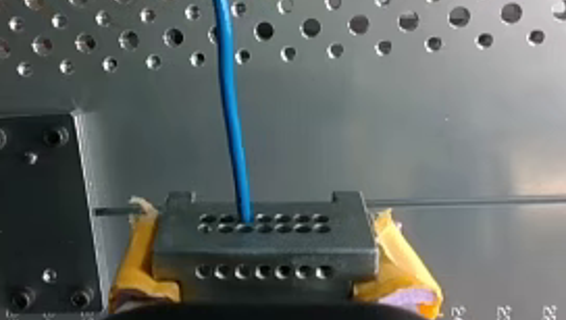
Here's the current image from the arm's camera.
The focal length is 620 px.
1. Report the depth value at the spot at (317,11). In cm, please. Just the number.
26.2
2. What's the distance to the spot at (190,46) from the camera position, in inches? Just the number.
10.6
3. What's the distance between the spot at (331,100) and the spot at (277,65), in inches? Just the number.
1.1
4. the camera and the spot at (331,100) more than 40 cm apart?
no
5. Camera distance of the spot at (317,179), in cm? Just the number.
28.3
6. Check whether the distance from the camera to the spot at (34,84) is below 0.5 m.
yes
